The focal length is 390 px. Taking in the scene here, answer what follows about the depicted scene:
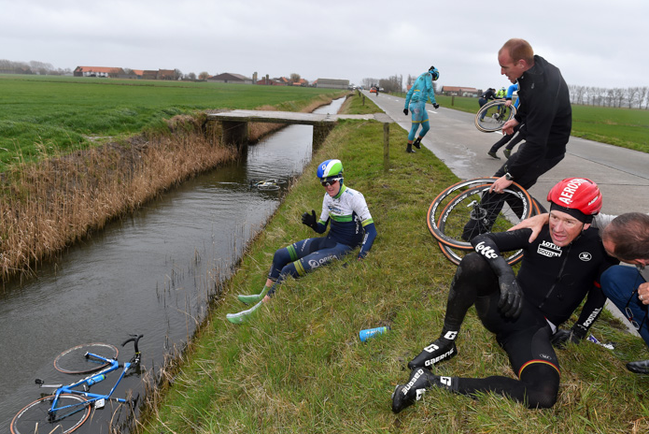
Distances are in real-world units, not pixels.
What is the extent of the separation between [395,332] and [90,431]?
4220 mm

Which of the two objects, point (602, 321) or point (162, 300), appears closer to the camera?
point (602, 321)

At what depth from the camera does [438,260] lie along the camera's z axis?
530cm

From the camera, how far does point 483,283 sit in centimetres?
307

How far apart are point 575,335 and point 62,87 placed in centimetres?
5651

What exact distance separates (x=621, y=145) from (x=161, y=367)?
17845 mm

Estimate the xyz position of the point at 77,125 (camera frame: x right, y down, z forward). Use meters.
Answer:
(-10.47, -3.85, 16.71)

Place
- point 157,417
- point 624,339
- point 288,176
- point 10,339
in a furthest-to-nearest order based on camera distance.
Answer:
point 288,176, point 10,339, point 157,417, point 624,339

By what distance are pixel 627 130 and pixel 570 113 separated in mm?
32892

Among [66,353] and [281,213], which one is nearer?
[66,353]

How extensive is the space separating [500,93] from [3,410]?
1809 cm

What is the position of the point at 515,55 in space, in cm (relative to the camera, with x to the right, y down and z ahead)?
(195, -164, 403)

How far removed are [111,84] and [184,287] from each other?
64569mm

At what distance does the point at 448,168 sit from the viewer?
969cm

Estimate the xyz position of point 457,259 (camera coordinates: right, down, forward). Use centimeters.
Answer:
(167, 54, 497)

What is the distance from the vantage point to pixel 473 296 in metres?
3.12

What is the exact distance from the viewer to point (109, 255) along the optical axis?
10.0m

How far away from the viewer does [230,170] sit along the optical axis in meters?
20.1

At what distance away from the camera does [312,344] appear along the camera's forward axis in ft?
14.1

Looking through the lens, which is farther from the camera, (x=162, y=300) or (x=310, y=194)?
(x=310, y=194)

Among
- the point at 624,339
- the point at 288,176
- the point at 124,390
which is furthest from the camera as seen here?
the point at 288,176

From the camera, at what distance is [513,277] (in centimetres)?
286

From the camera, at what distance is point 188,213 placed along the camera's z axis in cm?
1328
